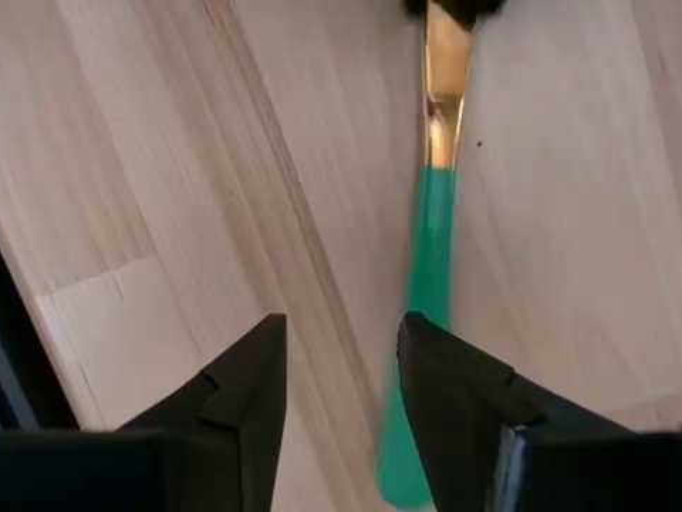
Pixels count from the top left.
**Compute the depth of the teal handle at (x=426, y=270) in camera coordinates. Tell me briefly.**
In camera coordinates, the teal handle at (x=426, y=270) has a depth of 0.131 m.

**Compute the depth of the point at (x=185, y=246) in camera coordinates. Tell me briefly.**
In camera coordinates, the point at (x=185, y=246) has a depth of 0.134 m.

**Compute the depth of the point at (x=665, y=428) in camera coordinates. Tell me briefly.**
In camera coordinates, the point at (x=665, y=428) has a depth of 0.140 m.

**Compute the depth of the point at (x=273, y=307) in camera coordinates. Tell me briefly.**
In camera coordinates, the point at (x=273, y=307) has a depth of 0.136 m.

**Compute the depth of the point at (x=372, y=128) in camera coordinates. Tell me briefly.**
In camera coordinates, the point at (x=372, y=128) has a depth of 0.127 m.

